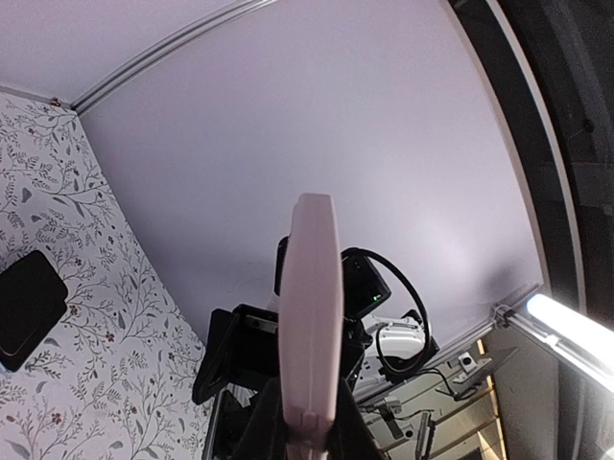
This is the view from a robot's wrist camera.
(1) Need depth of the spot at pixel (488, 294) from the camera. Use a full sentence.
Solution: The distance from the camera to the spot at pixel (488, 294) is 32.5 in.
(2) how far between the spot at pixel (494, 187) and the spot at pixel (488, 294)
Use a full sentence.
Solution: Going straight from the spot at pixel (494, 187) to the spot at pixel (488, 294) covers 12.1 in.
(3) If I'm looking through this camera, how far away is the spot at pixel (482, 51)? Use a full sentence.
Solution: The picture puts the spot at pixel (482, 51) at a depth of 81.8 in.
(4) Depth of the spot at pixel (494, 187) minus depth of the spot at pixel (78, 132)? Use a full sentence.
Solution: The offset in depth of the spot at pixel (494, 187) relative to the spot at pixel (78, 132) is 7.9 in.
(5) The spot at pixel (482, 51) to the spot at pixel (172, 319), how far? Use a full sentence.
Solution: The estimated distance from the spot at pixel (172, 319) to the spot at pixel (482, 51) is 107.4 in.
